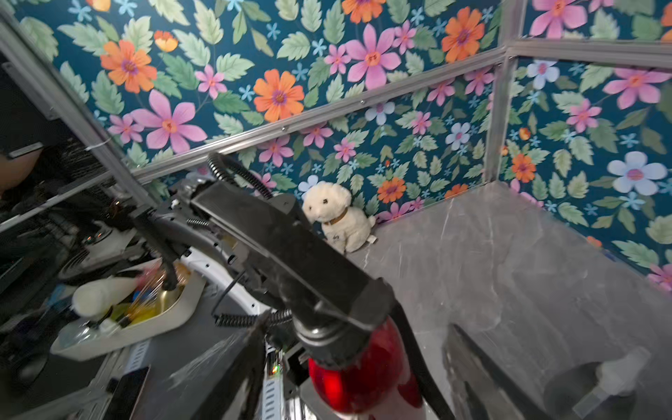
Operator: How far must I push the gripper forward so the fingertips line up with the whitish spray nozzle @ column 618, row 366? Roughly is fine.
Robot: approximately 4 inches
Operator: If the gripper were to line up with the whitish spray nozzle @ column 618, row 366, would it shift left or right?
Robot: right
